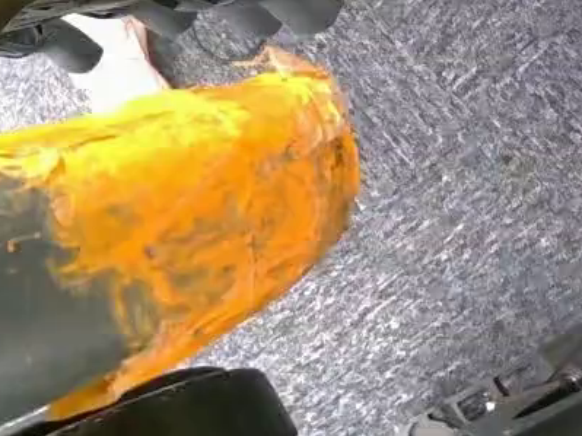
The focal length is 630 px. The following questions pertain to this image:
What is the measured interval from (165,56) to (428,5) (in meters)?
0.27

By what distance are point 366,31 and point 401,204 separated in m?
0.17

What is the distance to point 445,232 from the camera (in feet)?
1.82

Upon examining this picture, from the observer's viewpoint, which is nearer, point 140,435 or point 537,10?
point 140,435

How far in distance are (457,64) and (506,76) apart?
4.1cm

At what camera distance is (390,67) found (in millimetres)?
584

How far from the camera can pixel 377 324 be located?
57.9 centimetres

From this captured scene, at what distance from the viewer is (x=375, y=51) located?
0.59 metres

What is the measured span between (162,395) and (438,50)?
0.51 m

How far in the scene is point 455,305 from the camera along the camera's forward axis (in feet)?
1.80

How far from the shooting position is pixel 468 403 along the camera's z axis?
1.741 feet

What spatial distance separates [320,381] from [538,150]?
27.5cm

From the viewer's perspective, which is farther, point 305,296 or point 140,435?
point 305,296

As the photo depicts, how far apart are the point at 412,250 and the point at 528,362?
124 millimetres

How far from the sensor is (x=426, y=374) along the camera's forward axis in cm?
55.7

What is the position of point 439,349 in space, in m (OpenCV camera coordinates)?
(0.121, 0.109, 0.554)

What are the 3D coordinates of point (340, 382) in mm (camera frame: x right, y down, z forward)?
(43, 150, 592)

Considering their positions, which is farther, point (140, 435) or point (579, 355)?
point (579, 355)

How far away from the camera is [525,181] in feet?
1.73

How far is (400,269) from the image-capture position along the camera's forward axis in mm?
571

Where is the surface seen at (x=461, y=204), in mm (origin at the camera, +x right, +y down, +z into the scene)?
(138, -12, 550)
